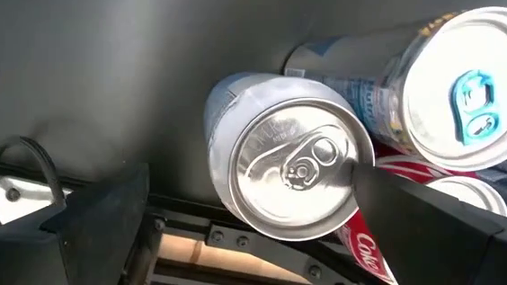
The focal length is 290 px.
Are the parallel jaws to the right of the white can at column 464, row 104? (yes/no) no
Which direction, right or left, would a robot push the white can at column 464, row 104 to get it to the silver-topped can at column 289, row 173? left
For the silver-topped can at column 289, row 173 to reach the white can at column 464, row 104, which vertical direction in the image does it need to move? up
